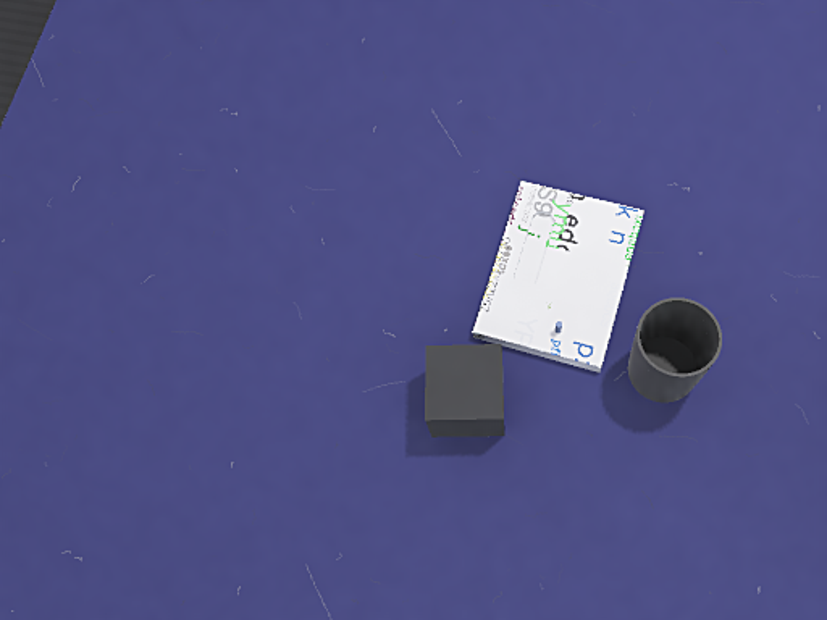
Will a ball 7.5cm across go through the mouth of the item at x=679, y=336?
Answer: No.
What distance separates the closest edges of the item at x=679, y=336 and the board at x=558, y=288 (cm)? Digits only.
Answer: 1.5
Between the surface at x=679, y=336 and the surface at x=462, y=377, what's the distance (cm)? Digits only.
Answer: 14.5
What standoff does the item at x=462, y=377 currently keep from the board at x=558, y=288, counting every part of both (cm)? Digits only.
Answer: 1.3
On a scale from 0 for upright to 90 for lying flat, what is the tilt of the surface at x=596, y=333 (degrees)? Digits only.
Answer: 90
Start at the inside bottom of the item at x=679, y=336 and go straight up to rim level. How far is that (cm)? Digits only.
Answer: 6.2
